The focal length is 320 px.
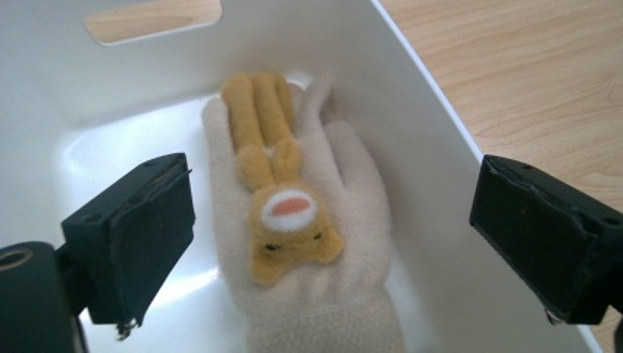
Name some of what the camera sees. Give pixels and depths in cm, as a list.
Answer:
- yellow plush animal (282, 194): 13.4 cm
- cut-out handle (150, 18): 24.9 cm
- cream fleece glove (309, 221): 13.2 cm
- white bin (434, 133): 13.6 cm

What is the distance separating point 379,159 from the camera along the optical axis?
18.4cm

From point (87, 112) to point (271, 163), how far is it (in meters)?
0.137

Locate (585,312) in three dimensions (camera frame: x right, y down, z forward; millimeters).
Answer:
(57, 28, 66)

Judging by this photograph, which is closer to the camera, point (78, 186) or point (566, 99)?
point (78, 186)

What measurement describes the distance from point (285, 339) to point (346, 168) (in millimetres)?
86

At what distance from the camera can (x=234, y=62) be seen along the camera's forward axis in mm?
213

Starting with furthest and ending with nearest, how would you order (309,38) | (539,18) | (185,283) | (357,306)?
(539,18) > (309,38) > (185,283) > (357,306)

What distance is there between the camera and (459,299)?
157mm

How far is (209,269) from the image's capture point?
0.604 feet

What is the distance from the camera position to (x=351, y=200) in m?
0.155

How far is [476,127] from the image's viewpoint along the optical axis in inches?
9.39

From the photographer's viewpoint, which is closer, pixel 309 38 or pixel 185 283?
pixel 185 283

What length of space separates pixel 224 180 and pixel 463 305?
13.6cm

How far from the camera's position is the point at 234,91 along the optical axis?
0.647 feet

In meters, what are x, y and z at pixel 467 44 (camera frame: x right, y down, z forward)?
(0.134, -0.113, 0.272)

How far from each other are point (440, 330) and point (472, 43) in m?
0.233

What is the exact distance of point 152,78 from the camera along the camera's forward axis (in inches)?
8.04
